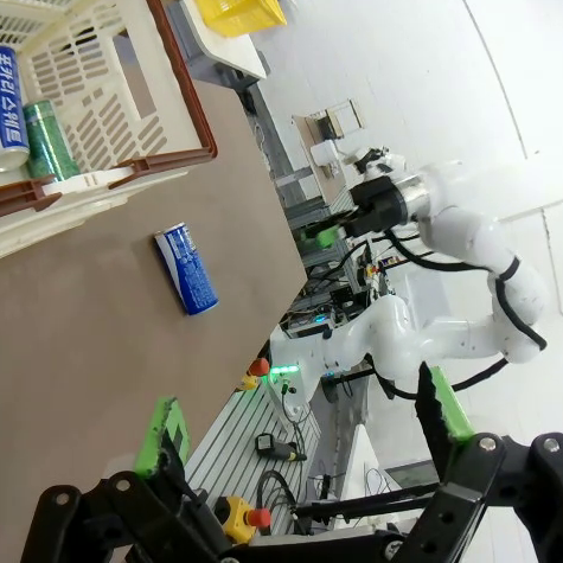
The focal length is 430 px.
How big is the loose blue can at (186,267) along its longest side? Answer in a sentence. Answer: It measures roughly 13.2 cm.
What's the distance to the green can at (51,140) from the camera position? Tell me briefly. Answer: 39.9 cm or so.
